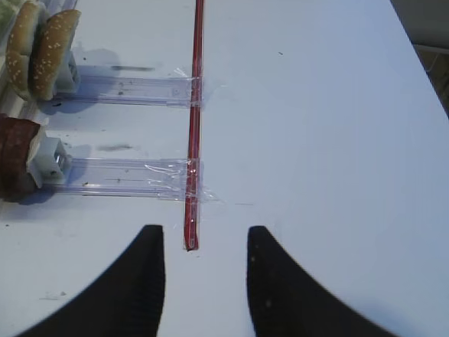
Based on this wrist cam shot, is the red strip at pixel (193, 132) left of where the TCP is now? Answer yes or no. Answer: Yes
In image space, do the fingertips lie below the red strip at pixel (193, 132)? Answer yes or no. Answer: Yes
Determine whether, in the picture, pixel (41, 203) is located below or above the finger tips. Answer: Above
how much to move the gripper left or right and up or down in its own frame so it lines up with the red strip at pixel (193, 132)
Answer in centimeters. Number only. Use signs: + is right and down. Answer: [-1.1, 4.5]
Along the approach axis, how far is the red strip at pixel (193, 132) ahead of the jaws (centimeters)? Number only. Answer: 25.2
